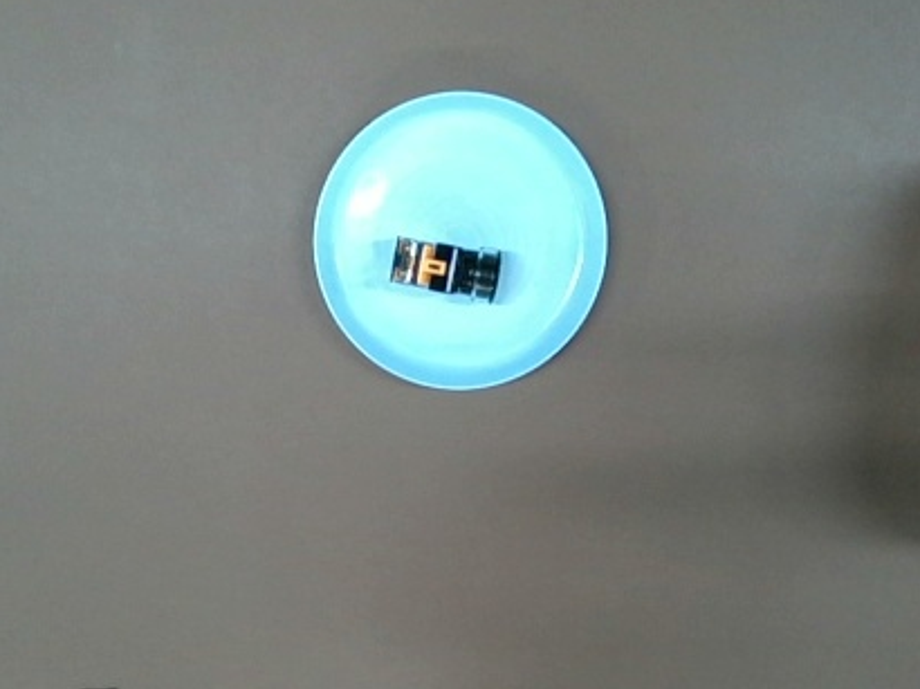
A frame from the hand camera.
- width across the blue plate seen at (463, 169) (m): 0.186
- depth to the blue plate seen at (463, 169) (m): 0.555
